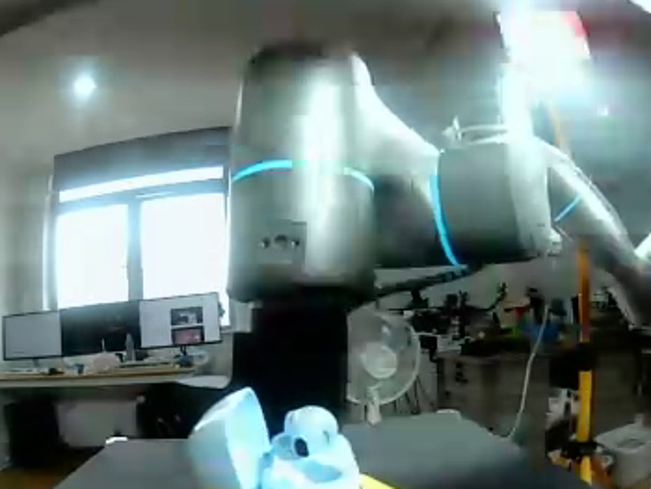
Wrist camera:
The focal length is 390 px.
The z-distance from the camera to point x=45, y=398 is 88 in.
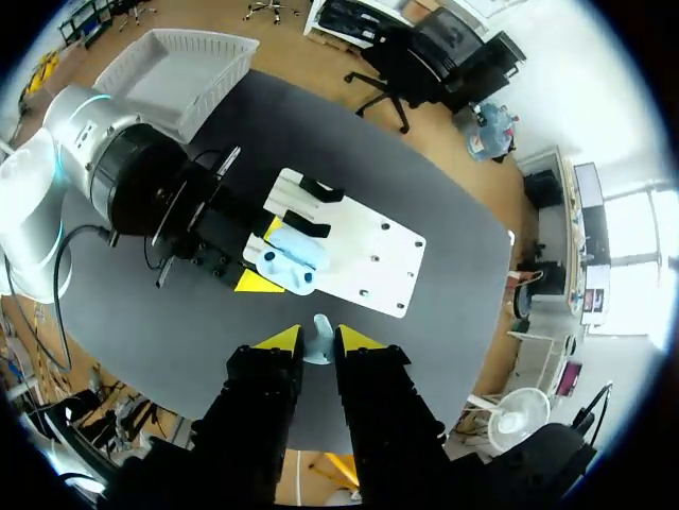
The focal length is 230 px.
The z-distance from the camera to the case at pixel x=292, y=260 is 7 in.
